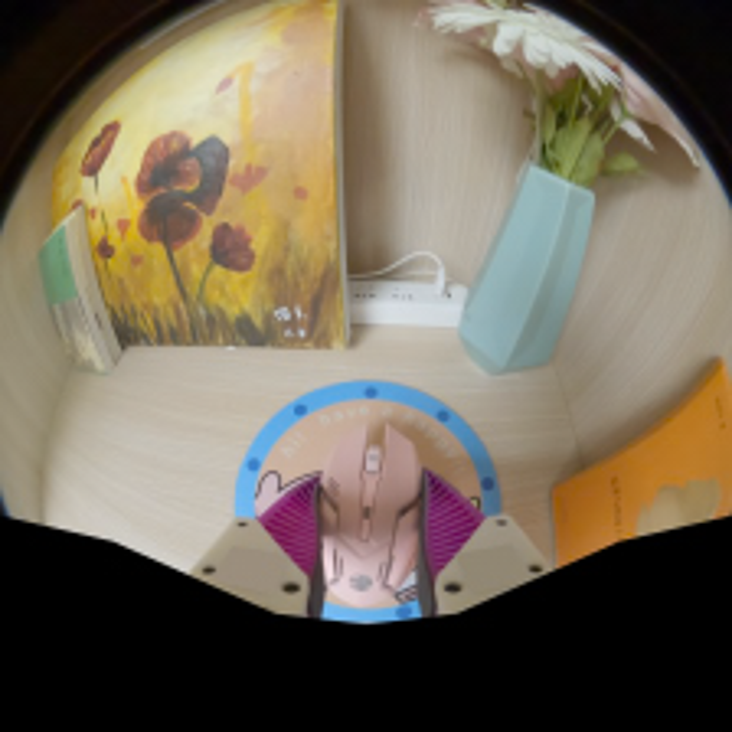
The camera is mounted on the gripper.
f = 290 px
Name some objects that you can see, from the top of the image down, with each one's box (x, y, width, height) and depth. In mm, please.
- light blue vase: [458, 163, 137, 213], 187 mm
- white power strip: [350, 281, 117, 46], 296 mm
- round blue mouse pad: [235, 382, 265, 242], 234 mm

